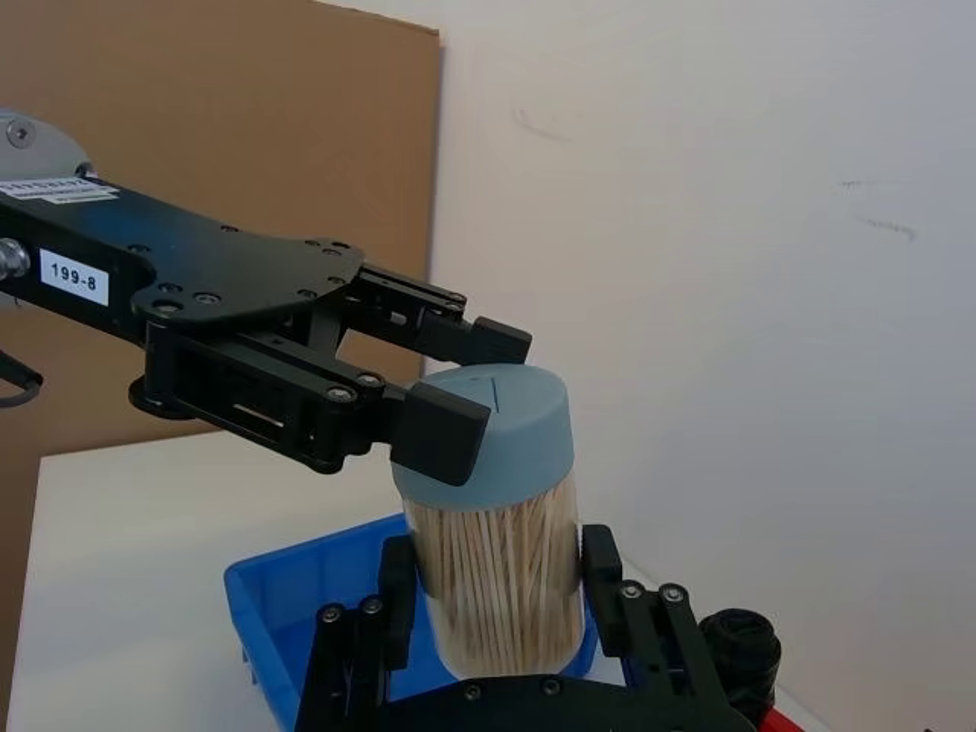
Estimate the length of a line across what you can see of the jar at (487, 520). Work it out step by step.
True size ≈ 4.1 cm
Opposite edges: (411, 526), (577, 515)
Apparent size = sqrt((577 - 411)^2 + (526 - 515)^2) = 166 px
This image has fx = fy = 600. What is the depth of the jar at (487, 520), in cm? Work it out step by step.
Depth = focal length * true size / apparent size = 600 * 4.1 / 166 = 14.8 cm
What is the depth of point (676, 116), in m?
0.483
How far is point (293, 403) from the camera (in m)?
0.124
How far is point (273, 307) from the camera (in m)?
0.142
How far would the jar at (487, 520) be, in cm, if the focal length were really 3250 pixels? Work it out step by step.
Depth = focal length * true size / apparent size = 3250 * 4.1 / 166 = 80.3 cm
